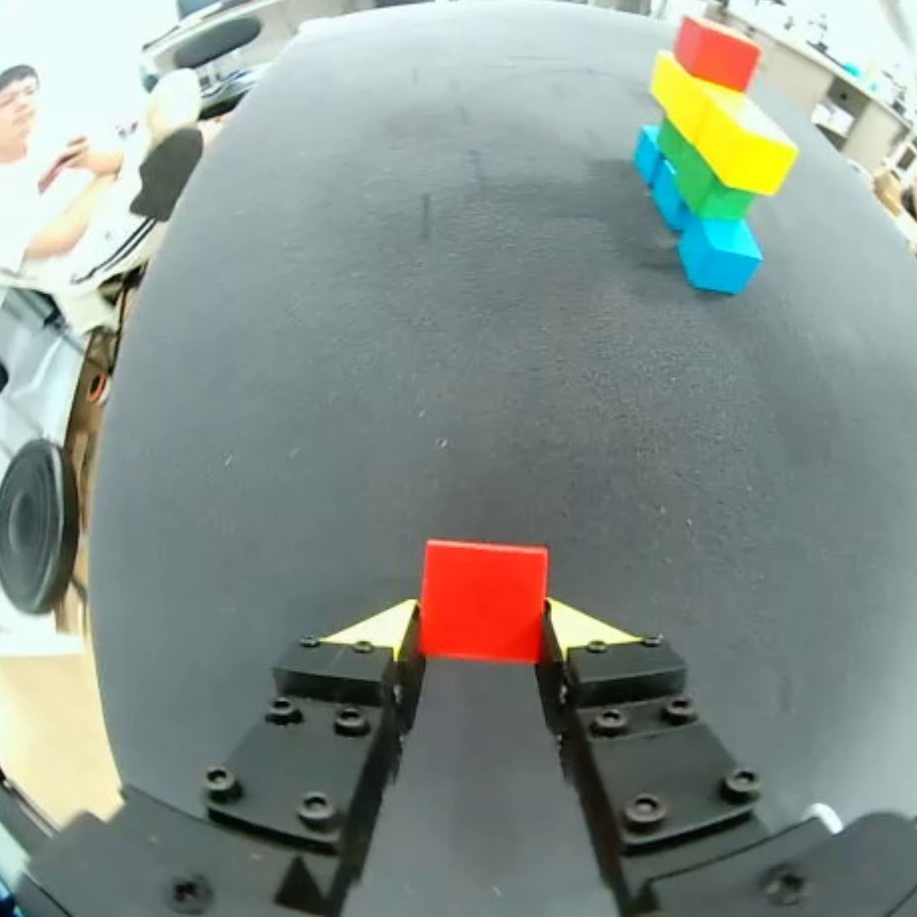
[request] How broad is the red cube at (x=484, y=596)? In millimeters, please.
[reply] Roughly 31 mm
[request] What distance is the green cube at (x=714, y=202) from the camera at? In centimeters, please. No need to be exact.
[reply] Roughly 15 cm
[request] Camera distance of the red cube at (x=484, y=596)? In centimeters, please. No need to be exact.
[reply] Roughly 10 cm
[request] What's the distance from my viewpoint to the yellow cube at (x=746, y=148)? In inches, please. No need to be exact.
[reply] Roughly 4 in
